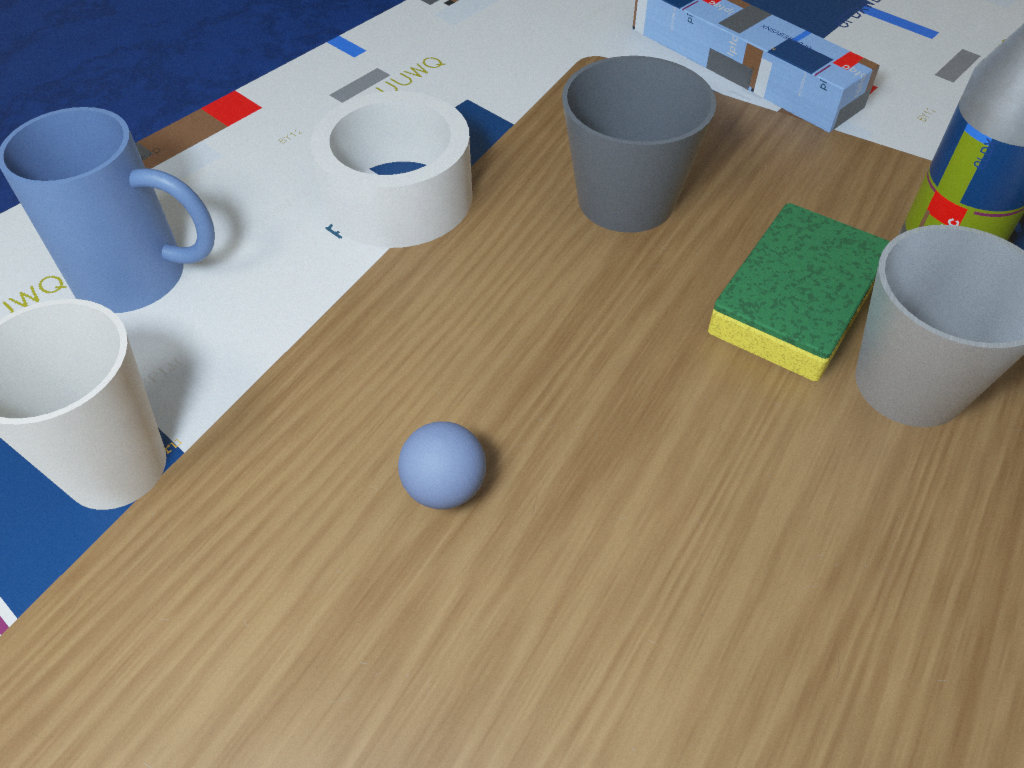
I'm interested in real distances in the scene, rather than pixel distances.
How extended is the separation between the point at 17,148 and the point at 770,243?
426 mm

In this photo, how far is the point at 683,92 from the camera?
1.773ft

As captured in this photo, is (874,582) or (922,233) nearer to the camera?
(874,582)

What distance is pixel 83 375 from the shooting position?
43.0cm

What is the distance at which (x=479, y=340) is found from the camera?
0.500 meters

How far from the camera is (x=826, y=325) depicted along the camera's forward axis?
471 millimetres

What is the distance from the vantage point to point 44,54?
223.8 centimetres

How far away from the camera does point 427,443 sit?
405 mm

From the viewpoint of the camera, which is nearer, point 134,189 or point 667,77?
point 134,189

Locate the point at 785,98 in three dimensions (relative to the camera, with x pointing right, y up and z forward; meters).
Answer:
(0.199, 0.208, 0.631)

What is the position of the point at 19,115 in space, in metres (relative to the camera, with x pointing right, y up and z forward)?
(-1.180, 0.643, 2.074)

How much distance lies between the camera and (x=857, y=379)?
1.563 ft

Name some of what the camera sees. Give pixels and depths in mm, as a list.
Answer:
- mug (101, 207): 461 mm

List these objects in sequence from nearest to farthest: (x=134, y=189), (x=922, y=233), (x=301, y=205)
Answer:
(x=922, y=233)
(x=134, y=189)
(x=301, y=205)

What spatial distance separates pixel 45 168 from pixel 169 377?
140mm

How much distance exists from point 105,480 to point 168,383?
8.6 cm

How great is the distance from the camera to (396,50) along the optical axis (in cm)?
69.1

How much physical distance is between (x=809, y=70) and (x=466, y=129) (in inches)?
9.89
